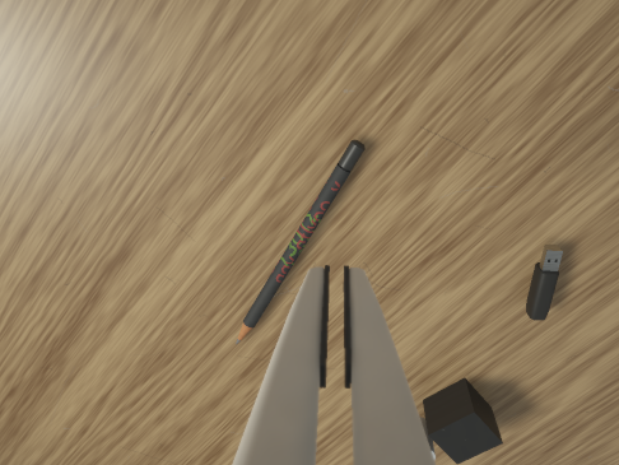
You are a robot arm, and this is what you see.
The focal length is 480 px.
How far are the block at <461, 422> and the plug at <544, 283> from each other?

9.3 centimetres.

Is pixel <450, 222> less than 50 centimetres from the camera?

Yes.

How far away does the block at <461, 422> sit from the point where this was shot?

26.6 centimetres.

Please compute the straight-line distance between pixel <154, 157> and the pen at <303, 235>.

8.4 centimetres.

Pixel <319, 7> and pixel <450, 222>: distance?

12.0 centimetres.

